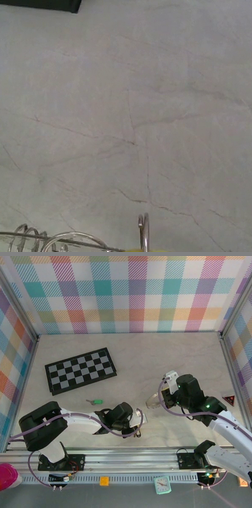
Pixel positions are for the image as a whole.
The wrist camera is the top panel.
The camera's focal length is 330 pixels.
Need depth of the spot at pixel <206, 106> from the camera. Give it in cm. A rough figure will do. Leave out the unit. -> 32
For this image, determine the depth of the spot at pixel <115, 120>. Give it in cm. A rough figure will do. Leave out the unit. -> 32
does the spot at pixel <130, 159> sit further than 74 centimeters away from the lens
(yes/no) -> no
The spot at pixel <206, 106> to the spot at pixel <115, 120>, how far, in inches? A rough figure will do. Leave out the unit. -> 3
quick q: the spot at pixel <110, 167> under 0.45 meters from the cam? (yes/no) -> yes
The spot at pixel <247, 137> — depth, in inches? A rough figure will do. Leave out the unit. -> 12
